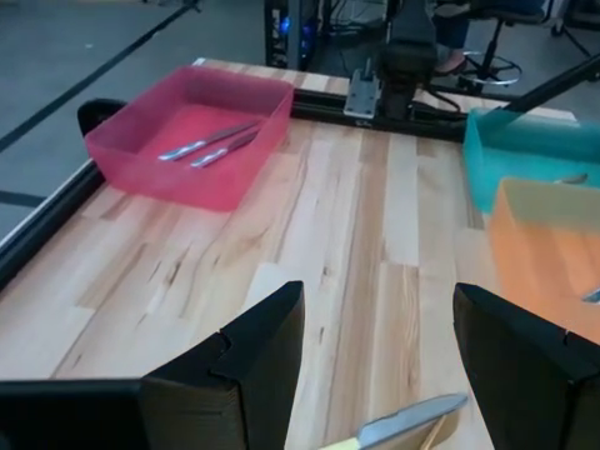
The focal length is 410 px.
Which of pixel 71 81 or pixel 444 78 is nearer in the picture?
pixel 444 78

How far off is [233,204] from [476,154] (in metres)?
0.33

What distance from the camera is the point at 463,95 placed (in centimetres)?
74.8

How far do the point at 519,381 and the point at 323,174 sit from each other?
510mm

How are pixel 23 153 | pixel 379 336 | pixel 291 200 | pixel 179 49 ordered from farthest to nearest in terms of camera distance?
pixel 179 49, pixel 23 153, pixel 291 200, pixel 379 336

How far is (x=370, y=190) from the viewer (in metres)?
0.55

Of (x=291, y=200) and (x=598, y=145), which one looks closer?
(x=291, y=200)

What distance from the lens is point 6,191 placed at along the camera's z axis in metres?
1.76

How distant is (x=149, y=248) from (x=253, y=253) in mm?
112

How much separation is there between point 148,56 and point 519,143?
274.0 cm

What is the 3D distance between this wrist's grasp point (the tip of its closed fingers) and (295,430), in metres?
0.26

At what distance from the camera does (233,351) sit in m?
0.07

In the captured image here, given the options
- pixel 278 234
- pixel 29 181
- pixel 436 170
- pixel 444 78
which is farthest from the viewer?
pixel 444 78

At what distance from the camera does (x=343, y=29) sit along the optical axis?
294.1 cm

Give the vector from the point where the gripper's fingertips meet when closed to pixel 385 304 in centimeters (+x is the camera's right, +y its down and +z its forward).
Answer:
(6.7, 6.1, 30.1)

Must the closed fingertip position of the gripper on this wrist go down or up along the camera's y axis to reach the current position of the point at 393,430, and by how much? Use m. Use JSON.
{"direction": "down", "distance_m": 0.144}

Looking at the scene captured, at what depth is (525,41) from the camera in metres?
3.27

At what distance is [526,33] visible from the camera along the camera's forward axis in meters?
3.45

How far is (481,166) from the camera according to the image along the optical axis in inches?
20.00

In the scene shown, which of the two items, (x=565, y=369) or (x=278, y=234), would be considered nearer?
(x=565, y=369)

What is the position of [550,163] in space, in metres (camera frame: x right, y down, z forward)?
(0.403, -0.100, 0.611)

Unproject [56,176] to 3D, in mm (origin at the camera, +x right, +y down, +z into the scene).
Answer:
(-1037, -206, 1844)

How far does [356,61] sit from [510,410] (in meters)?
2.79

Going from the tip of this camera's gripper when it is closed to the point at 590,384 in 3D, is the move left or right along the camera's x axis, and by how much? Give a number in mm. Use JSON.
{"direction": "right", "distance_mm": 19}

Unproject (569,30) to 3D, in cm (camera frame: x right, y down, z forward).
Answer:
(256.8, -186.1, 360.4)

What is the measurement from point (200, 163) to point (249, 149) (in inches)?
4.00

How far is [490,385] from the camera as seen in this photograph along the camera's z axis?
0.08 metres
